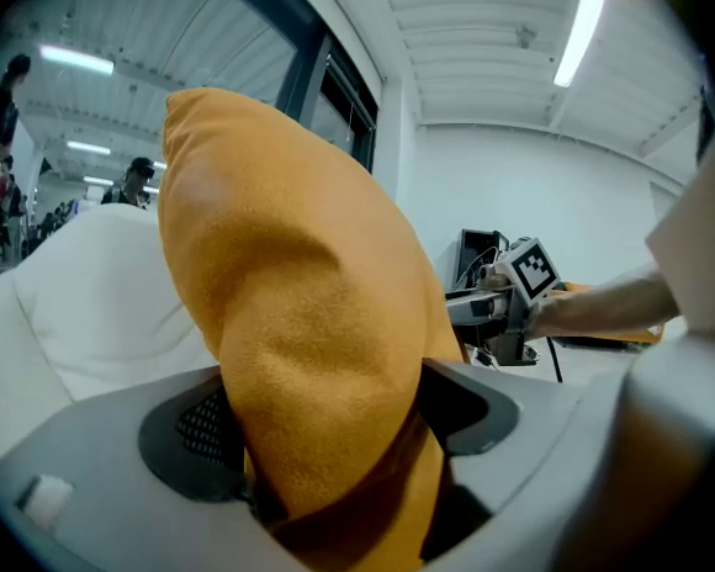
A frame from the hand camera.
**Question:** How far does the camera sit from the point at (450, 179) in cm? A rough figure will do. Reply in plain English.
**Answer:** The camera sees the point at (450, 179) at a depth of 214 centimeters.

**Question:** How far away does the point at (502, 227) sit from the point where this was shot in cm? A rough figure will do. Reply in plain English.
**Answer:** The range from the camera to the point at (502, 227) is 198 centimeters.

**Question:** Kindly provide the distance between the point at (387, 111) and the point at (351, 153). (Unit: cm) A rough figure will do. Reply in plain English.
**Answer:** The 3D distance between the point at (387, 111) and the point at (351, 153) comes to 59 centimeters.

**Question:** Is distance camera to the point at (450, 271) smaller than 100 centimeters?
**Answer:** No.

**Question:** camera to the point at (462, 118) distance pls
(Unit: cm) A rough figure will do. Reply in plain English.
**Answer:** The distance from the camera to the point at (462, 118) is 184 centimeters.

